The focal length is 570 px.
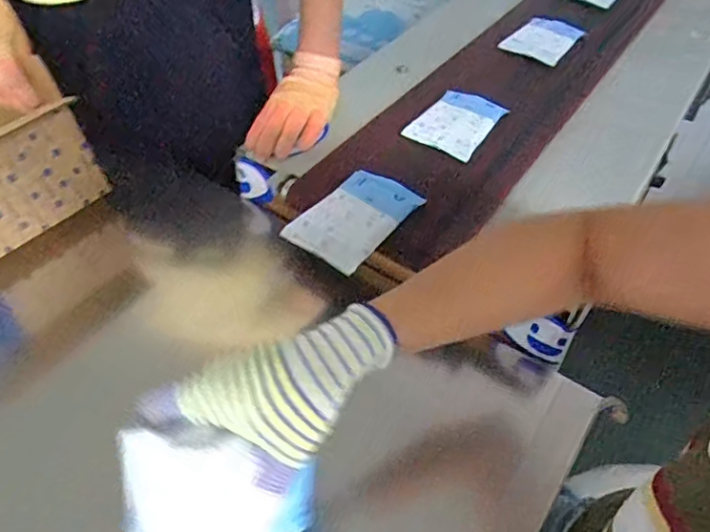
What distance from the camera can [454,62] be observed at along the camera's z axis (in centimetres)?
89.4

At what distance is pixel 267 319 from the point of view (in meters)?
1.019

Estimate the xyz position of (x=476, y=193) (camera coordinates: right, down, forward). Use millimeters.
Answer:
(155, -93, 713)

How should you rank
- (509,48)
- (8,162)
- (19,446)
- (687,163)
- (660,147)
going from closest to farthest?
(8,162) < (509,48) < (19,446) < (687,163) < (660,147)

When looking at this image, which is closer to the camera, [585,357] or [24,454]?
[585,357]

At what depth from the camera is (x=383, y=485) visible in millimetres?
678

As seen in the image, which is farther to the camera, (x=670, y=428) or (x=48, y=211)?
(x=48, y=211)

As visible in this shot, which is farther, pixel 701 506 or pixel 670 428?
pixel 670 428

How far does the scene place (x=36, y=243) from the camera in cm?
66.4

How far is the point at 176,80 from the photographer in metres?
0.729

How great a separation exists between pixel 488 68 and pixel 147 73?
1.738 ft

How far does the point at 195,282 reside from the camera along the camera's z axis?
0.977 m

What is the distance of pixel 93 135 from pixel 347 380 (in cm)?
60.5

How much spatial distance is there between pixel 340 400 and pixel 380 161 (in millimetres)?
431

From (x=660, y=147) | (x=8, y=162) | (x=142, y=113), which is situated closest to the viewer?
(x=8, y=162)

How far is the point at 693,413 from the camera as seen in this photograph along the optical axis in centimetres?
51.3

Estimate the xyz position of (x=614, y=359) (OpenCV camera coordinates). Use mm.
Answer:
(247, 90, 531)

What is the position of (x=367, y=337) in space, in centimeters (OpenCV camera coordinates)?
(0.8, 4.5, 35.9)

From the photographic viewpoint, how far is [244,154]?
0.681 metres

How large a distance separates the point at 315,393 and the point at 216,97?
1.770 ft

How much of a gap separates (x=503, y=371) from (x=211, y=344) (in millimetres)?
616

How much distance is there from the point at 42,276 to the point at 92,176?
13.7cm

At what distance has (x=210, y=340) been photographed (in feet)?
3.474
